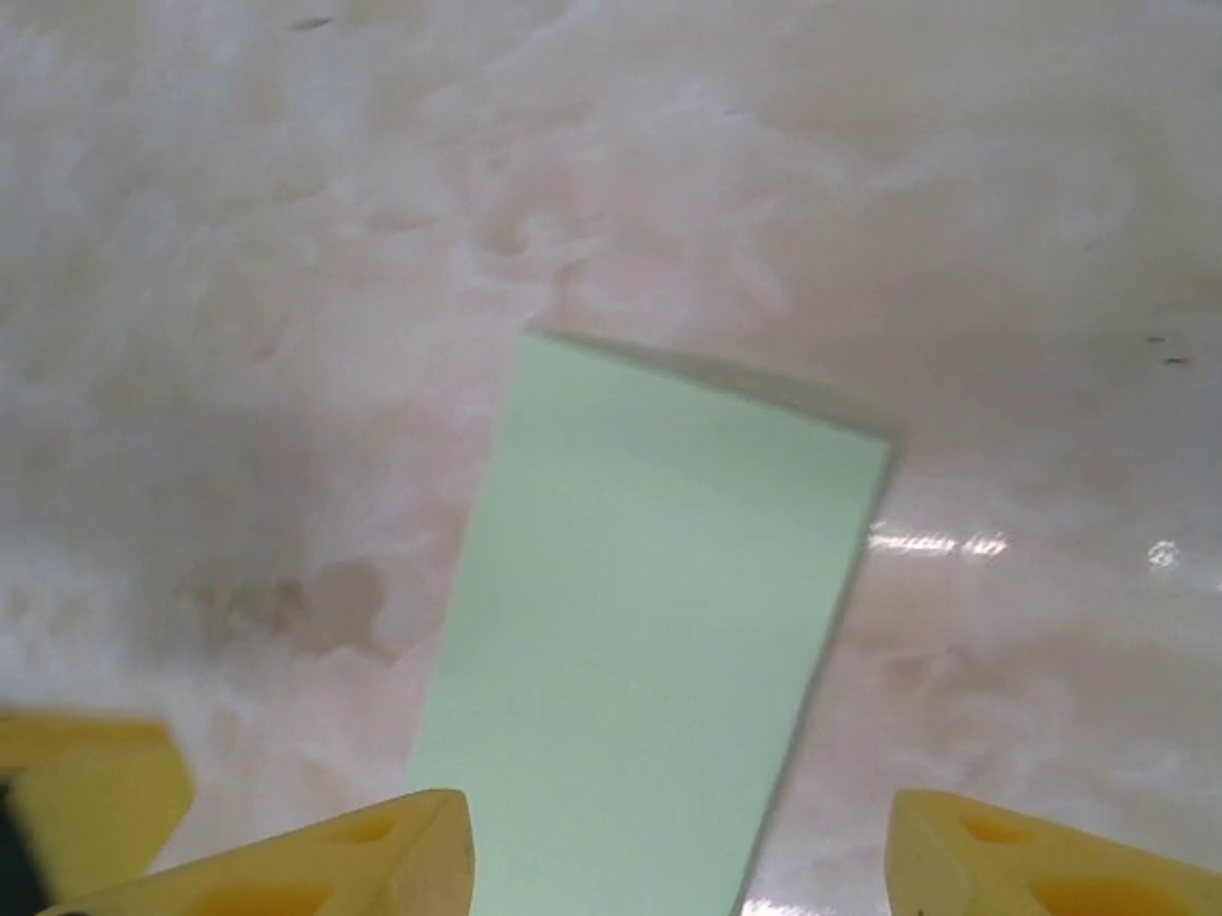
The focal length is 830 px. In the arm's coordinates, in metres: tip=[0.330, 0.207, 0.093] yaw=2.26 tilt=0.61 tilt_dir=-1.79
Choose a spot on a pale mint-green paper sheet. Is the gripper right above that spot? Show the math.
Pale mint-green paper sheet: at (667, 526)
Going straight down, the gripper lands at: (842, 692)
Offset right in the image: about -0.039 m
Offset up in the image: about 0.035 m
Image right, in the arm's axes = (cos(yaw), sin(yaw)) = (cos(2.26), sin(2.26)) = (-0.636, 0.772)
Image up, in the arm's axes = (-sin(yaw), cos(yaw)) = (-0.772, -0.636)
Move = offset right * image right + offset up * image up = -0.039 * (-0.636, 0.772) + 0.035 * (-0.772, -0.636) = (-0.002, -0.052) m
Goal = tip + move = (0.330, 0.207) + (-0.002, -0.052) = (0.328, 0.155) m
Distance to move = sqrt((-0.002)^2 + (-0.052)^2) = 0.052 m
Lined up (within 0.02 m)? 0.052 >= 0.02, so no
